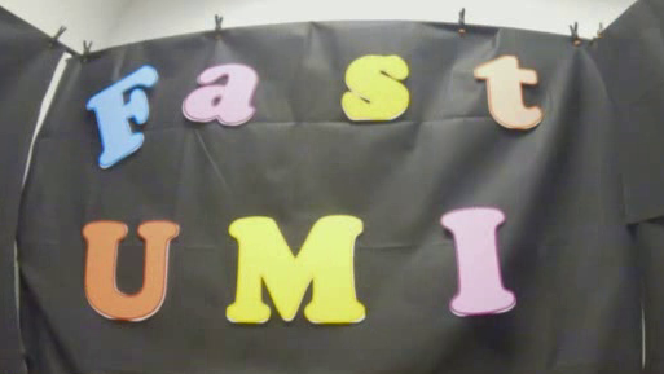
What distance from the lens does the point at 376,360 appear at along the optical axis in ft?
2.988

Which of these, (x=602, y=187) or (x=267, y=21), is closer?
(x=602, y=187)

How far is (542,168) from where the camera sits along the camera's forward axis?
3.339 feet

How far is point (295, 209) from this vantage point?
108.9 cm

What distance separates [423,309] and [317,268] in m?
0.285

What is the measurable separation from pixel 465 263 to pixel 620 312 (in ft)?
1.465

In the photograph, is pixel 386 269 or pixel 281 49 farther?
pixel 281 49

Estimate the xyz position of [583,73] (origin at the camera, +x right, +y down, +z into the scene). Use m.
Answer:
(0.784, -0.458, 1.152)

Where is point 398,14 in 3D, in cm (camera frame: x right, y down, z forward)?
(19.2, -68.7, 134.6)

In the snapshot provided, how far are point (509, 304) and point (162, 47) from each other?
1.430 metres

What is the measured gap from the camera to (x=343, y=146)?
3.722 ft

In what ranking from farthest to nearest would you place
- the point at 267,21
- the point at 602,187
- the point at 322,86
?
the point at 267,21 → the point at 322,86 → the point at 602,187

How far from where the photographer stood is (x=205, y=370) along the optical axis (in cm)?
96.2

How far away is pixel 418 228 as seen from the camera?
102.3cm

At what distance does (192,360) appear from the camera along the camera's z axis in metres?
0.974

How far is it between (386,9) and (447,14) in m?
0.243

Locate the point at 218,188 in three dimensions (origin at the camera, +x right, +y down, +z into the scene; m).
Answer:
(-0.317, -0.003, 1.136)

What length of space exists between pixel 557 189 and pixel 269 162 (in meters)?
0.785

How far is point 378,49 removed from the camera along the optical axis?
124.9cm

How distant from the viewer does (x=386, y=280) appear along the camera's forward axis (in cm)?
98.7

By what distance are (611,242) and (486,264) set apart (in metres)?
0.361

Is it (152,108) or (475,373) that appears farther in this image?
(152,108)

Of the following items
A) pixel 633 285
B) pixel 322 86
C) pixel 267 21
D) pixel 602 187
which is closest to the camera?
pixel 633 285
